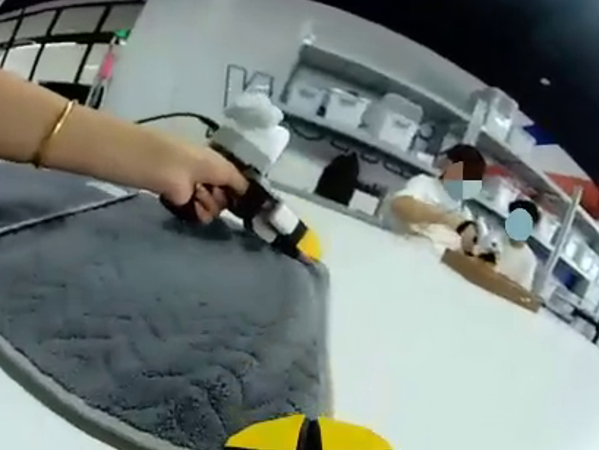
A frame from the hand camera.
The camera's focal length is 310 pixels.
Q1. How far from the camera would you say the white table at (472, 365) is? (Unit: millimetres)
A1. Approximately 234 mm

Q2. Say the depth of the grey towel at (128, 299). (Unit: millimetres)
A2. Approximately 151 mm

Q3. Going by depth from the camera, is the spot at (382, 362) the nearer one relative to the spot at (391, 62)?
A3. Yep

